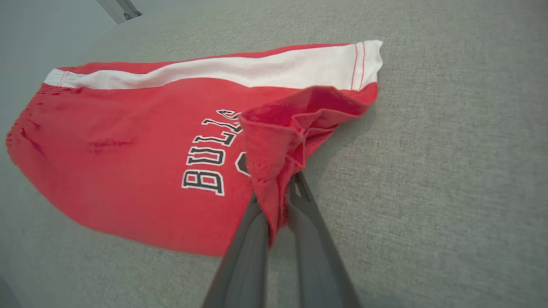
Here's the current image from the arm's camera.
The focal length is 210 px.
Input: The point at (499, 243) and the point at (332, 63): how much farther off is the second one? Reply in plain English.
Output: It's 59 mm farther away.
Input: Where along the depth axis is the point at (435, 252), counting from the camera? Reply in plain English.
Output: Approximately 99 mm.
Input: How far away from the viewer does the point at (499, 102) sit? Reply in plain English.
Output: Roughly 121 mm.
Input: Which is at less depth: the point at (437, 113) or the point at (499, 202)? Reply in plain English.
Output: The point at (499, 202) is closer to the camera.
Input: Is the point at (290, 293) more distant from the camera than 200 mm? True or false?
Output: False
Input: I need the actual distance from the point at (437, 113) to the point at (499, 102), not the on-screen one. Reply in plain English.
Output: They're about 36 mm apart.
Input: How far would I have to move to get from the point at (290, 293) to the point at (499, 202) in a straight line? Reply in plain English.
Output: roughly 114 mm
